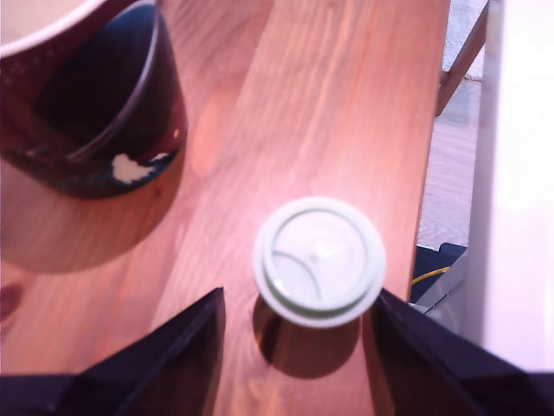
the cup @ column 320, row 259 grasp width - 4 cm
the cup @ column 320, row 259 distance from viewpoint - 10 cm
